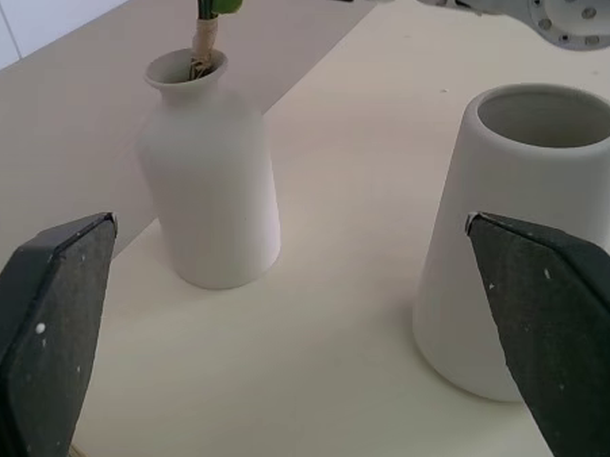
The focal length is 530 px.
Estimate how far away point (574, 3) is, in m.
0.24
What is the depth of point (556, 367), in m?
0.07
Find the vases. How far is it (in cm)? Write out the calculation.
Location: (208, 185)
Edges: (178, 51), (237, 287)
Span in the image = √((237 - 178)² + (287 - 51)²) = 243 px
True span ≈ 15.4 cm
Depth = focal length × true span / span in the image = 530 × 15.4 / 243 = 33.6 cm
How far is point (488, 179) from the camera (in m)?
0.21
